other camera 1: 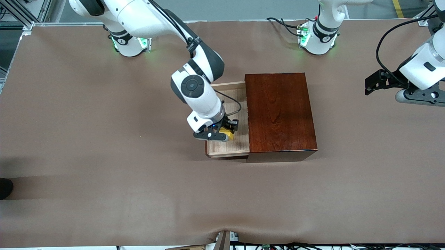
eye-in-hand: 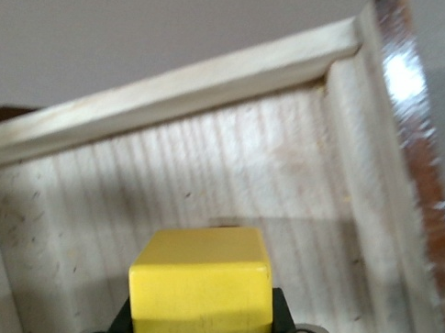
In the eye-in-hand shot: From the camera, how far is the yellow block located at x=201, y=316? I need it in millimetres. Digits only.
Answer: 117
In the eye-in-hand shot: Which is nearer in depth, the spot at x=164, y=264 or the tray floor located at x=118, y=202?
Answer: spot at x=164, y=264
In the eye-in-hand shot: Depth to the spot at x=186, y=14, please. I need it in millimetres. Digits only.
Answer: 302
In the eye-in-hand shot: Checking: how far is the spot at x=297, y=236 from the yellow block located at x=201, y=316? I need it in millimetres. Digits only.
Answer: 79
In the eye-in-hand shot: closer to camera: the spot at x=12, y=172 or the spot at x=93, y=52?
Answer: spot at x=12, y=172
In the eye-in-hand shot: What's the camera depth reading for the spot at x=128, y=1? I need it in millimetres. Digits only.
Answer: 312
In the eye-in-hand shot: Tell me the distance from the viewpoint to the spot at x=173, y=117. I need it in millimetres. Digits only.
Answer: 185
